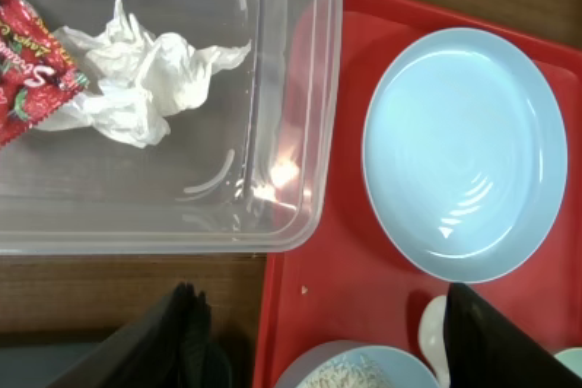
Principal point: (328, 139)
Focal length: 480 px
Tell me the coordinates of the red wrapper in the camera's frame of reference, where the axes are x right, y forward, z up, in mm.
(-151, 226, 33)
